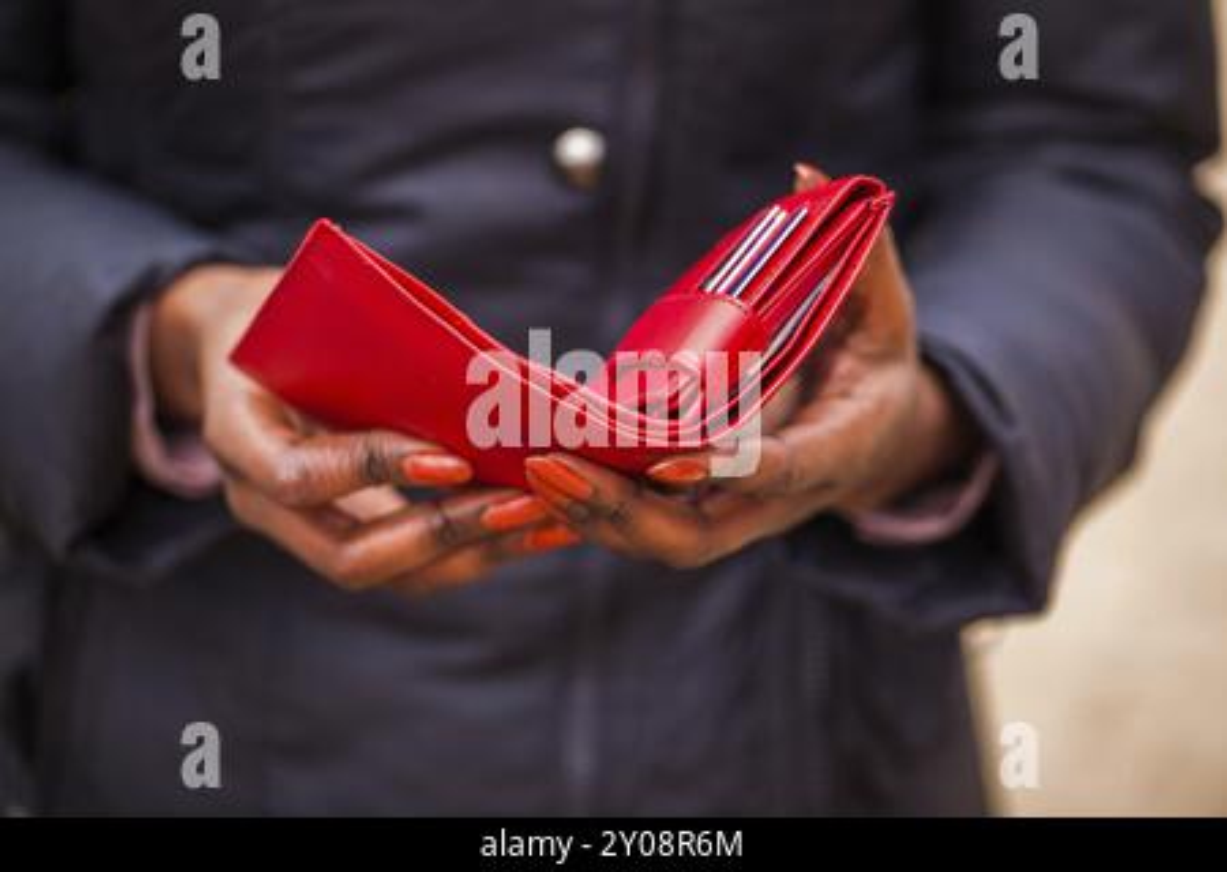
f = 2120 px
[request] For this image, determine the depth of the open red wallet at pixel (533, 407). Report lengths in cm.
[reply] roughly 58.3 cm
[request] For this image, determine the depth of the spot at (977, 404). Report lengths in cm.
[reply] roughly 72.3 cm
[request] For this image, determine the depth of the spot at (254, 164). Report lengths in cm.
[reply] roughly 74.4 cm
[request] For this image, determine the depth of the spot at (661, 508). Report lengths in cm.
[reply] roughly 62.7 cm
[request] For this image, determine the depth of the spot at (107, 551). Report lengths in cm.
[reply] roughly 74.3 cm
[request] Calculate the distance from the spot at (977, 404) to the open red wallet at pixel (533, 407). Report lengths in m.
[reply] roughly 0.202 m
